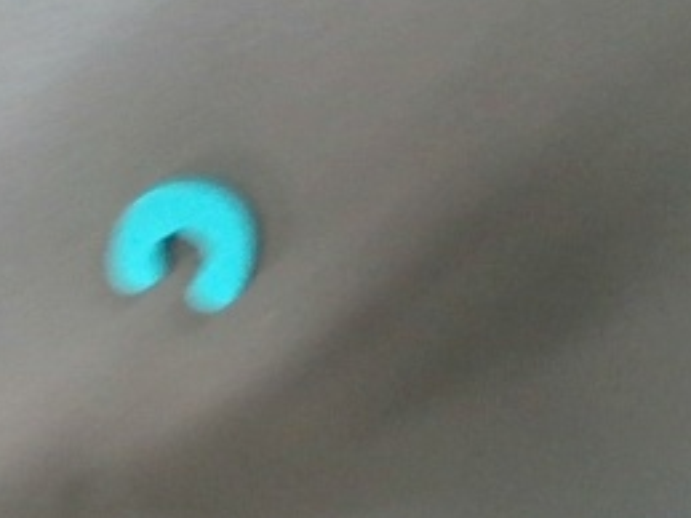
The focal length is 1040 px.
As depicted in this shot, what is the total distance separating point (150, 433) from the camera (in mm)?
196

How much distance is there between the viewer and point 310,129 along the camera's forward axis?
18.7 centimetres

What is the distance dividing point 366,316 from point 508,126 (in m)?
0.043

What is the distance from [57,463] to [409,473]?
6.7 cm

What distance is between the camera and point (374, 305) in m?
0.195

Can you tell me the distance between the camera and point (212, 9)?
181mm

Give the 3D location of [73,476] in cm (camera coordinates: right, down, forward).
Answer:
(-5.2, 4.2, 19.6)

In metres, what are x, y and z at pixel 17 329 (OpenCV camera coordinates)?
(-0.062, 0.013, 0.188)

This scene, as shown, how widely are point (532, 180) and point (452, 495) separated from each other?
62mm

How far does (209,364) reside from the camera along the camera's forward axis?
0.637 ft

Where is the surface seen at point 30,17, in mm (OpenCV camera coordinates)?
(-56, -43, 177)

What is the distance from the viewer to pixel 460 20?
0.186 metres

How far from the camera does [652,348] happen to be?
8.01 inches

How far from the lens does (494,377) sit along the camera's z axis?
0.660 feet

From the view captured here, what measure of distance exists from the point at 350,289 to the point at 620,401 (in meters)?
0.055

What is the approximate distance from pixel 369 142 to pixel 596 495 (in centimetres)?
8.1

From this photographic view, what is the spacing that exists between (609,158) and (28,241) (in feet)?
0.349

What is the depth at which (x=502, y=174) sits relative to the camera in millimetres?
193
